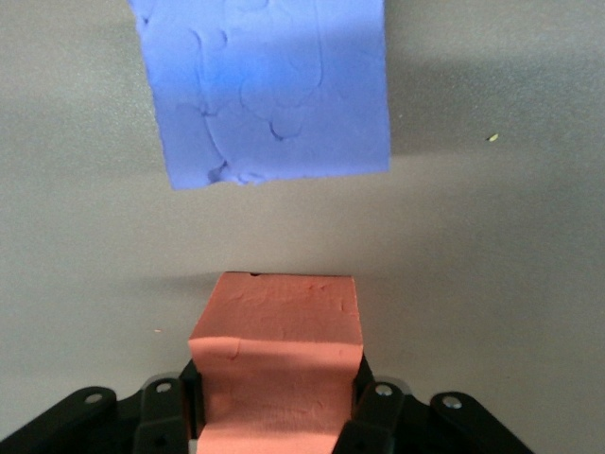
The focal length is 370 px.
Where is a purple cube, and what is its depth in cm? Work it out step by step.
Pixel: (266, 90)
Edge pixels: (152, 94), (385, 82)
Apparent size = √((385 - 152)² + (94 - 82)²) = 233 px
Real size ≈ 5.9 cm
Distance = focal length · real size / apparent size = 370 · 5.9 / 233 = 9.4 cm
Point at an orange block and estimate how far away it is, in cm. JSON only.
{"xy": [277, 331], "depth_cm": 12.9}
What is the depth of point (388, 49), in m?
0.140
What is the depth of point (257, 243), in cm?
17.0
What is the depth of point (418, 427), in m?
0.105
